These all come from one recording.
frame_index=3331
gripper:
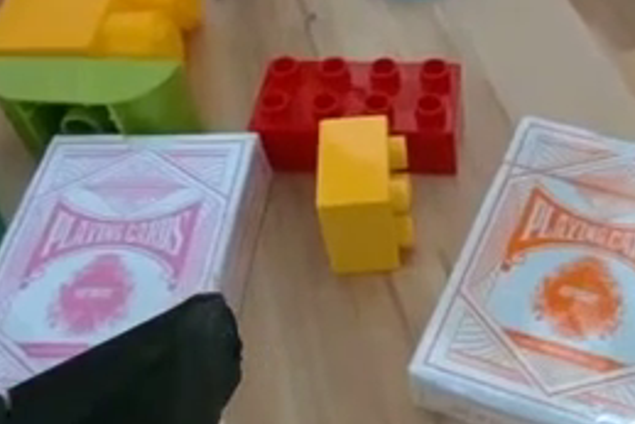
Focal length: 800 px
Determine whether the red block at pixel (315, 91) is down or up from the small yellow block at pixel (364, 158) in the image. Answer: up
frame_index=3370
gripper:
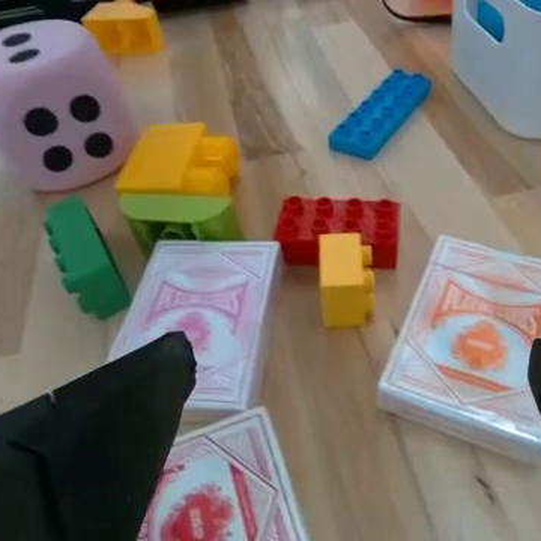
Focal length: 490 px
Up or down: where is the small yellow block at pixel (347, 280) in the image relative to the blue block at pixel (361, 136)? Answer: down
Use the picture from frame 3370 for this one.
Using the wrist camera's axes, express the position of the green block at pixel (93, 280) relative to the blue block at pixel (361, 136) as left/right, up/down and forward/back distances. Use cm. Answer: 13.5 left; 9.1 down; 8.3 back
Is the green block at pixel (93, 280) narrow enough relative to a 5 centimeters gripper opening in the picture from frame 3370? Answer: Yes
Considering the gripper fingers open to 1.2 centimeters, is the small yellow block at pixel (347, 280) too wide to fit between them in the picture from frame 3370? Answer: Yes
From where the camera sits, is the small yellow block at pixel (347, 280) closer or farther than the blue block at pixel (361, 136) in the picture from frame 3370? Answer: closer
